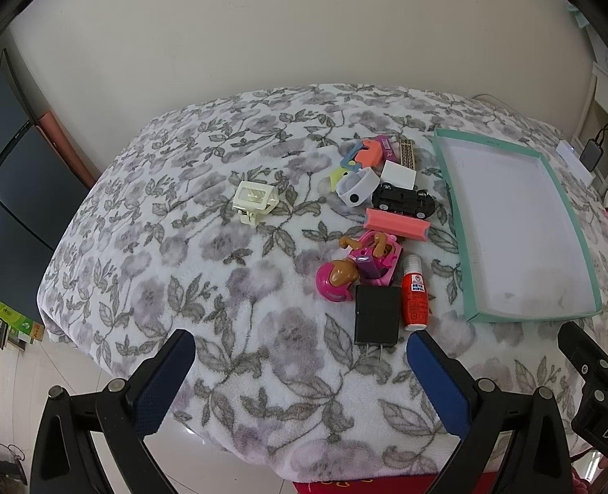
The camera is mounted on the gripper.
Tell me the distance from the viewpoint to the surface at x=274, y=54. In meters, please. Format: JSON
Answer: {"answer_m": 0.511}
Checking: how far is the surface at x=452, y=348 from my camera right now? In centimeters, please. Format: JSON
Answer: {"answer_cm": 19.8}
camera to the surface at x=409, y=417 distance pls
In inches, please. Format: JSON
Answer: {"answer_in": 6.8}
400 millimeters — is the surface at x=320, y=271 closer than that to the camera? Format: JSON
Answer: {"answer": true}
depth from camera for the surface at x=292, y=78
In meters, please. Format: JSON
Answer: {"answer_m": 0.563}
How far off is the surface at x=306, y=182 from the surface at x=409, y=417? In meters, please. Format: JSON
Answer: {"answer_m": 0.312}
